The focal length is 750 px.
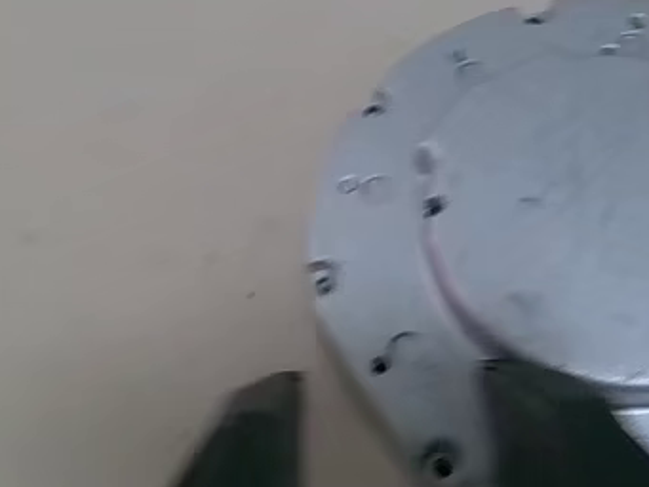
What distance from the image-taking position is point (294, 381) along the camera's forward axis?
106 millimetres

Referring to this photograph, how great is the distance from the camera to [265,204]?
14.4cm

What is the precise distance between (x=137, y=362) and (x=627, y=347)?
7.8 centimetres

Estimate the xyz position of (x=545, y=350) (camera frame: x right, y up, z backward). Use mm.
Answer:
(33, -16, -112)

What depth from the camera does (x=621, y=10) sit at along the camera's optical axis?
14.8 centimetres

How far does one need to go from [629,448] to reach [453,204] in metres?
0.056

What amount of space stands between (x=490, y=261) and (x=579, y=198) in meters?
0.021

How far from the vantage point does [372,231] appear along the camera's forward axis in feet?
0.429

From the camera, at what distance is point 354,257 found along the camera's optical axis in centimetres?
12.9

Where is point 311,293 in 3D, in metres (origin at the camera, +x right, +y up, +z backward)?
(-0.002, -0.009, -0.133)

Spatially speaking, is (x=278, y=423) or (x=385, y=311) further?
(x=385, y=311)

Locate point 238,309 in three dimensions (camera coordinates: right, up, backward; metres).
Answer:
(-0.015, -0.012, -0.130)

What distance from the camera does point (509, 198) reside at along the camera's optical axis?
12.8 centimetres

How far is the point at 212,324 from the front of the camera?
0.420 feet

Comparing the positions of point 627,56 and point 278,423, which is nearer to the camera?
point 278,423

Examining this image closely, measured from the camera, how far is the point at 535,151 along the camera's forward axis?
0.133m

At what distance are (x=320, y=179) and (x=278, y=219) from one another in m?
0.011

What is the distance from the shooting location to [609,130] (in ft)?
0.431

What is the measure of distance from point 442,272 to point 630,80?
0.049 meters
